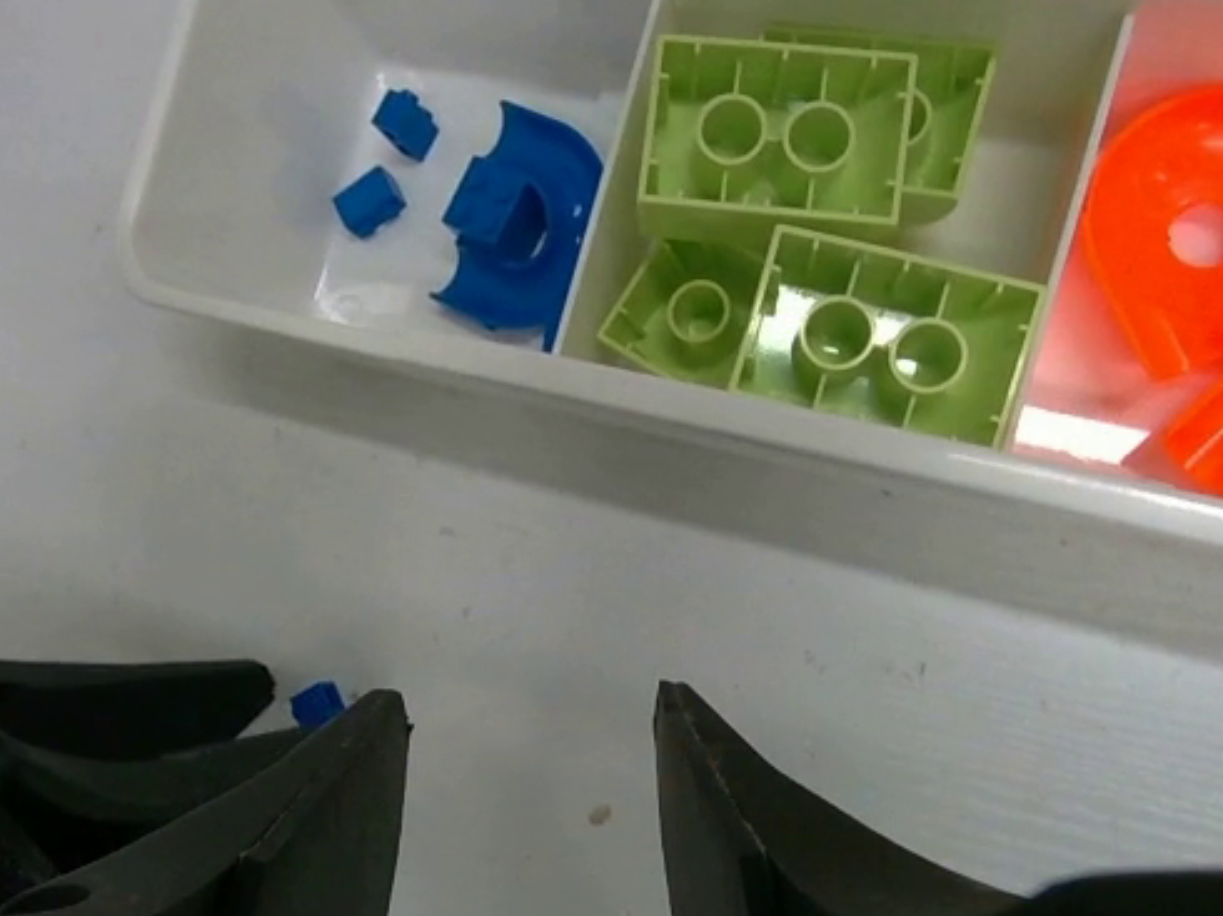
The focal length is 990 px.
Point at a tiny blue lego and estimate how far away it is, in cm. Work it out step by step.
Position in the image: (373, 198)
Endpoints: (342, 222), (395, 184)
Apparent size = √((395 - 342)² + (222 - 184)²) = 65 px
Actual size ≈ 1.7 cm
Distance from the camera = focal length · actual size / apparent size = 990 · 1.7 / 65 = 25.9 cm
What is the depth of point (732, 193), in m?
0.18
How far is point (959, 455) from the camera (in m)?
0.15
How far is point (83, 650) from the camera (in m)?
0.28
